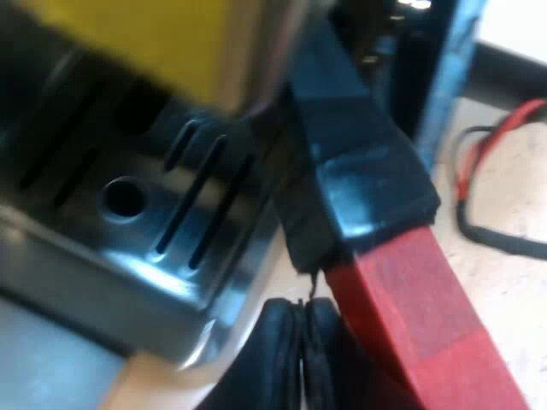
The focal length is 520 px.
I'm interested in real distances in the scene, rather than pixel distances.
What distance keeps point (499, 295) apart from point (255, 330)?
0.26 m

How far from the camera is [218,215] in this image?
23.5 cm

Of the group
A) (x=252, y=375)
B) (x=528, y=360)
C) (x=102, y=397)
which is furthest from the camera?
(x=528, y=360)

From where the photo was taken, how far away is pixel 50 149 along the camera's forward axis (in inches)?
8.96

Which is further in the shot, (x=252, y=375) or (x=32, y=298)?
(x=32, y=298)

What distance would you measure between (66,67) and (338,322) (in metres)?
0.20

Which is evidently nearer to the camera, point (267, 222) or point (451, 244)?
point (267, 222)

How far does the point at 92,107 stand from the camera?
0.24m

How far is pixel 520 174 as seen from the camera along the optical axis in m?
0.36

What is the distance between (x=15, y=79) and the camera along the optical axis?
0.684ft

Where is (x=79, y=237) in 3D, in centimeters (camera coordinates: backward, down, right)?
(-21.7, 0.8, -8.4)

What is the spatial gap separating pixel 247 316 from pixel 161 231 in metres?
0.08

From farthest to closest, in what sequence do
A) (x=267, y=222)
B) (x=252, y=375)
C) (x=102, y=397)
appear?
(x=267, y=222), (x=102, y=397), (x=252, y=375)

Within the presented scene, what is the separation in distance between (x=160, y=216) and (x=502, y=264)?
0.22m

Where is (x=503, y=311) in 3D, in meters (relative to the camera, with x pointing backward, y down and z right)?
(-0.318, 0.057, 0.136)

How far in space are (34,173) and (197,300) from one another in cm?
8.8

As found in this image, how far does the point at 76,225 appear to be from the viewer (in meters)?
0.22

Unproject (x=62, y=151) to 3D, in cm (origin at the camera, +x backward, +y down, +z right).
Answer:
(-22.9, -2.9, -9.5)

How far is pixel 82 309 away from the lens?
0.691 ft

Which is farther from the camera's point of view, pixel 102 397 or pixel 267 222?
pixel 267 222

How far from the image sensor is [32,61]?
0.21m

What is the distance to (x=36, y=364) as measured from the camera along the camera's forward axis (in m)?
0.20

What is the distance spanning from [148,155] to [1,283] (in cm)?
8.0
